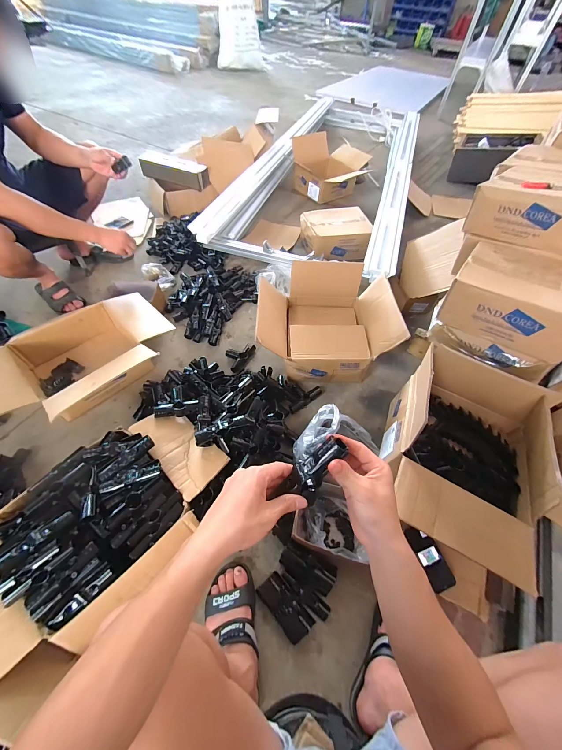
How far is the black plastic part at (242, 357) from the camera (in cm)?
105.4
